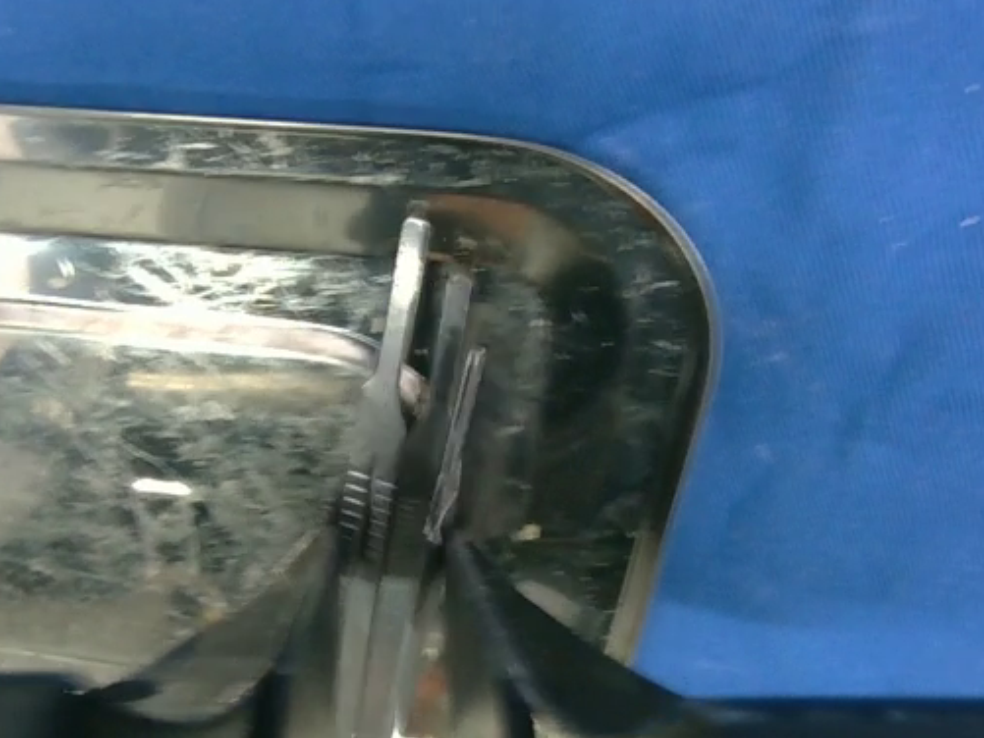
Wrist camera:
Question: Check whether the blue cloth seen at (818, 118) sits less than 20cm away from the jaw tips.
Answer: Yes.

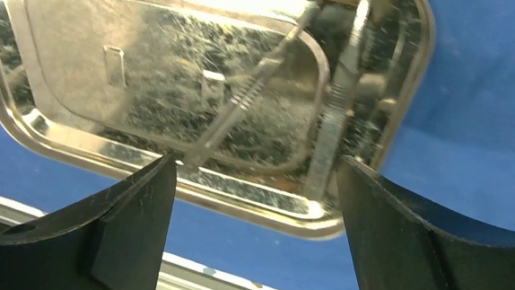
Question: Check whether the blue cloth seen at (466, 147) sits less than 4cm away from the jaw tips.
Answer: No.

